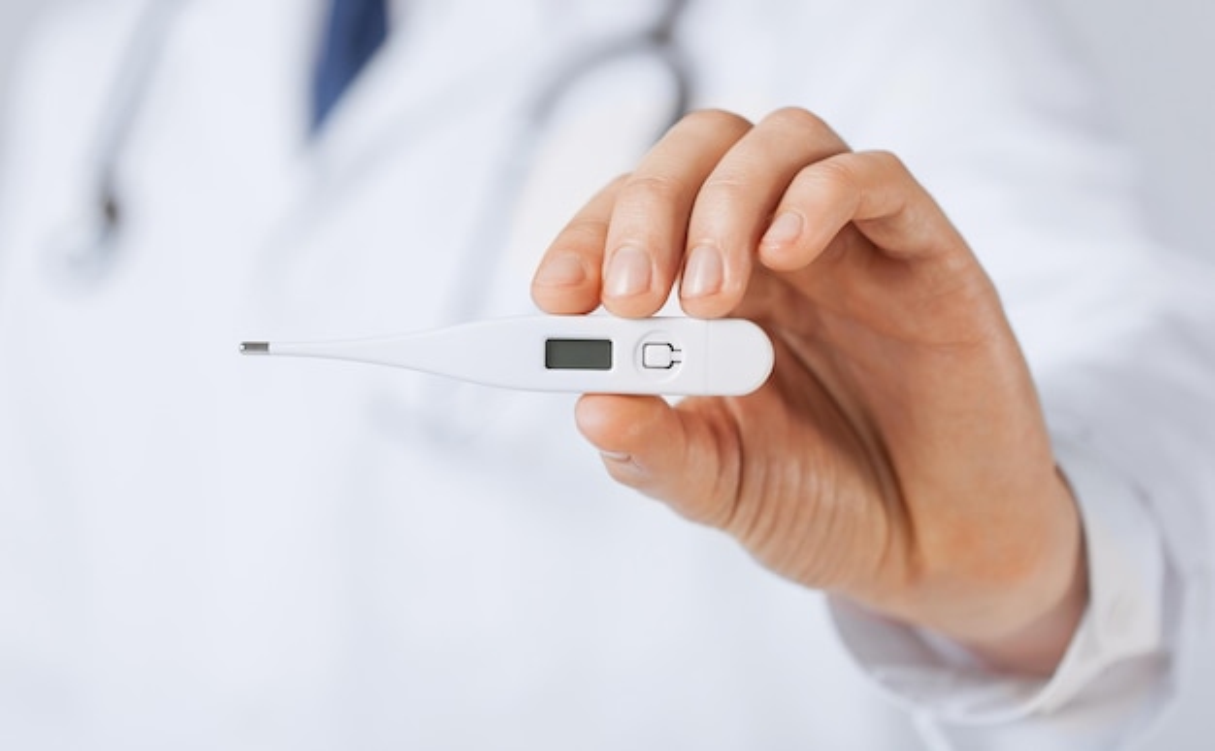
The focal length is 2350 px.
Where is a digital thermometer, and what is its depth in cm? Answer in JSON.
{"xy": [571, 356], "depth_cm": 55.2}
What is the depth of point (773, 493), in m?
0.617
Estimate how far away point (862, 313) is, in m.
0.607
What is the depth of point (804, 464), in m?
0.620
